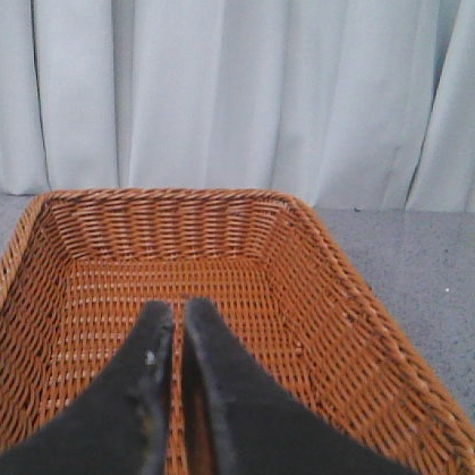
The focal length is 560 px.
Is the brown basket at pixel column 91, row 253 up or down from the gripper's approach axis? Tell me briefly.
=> It's down in the gripper's frame.
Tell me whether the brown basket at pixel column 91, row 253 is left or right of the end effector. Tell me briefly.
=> Left!
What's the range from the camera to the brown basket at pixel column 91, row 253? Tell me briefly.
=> Roughly 19.7 inches.
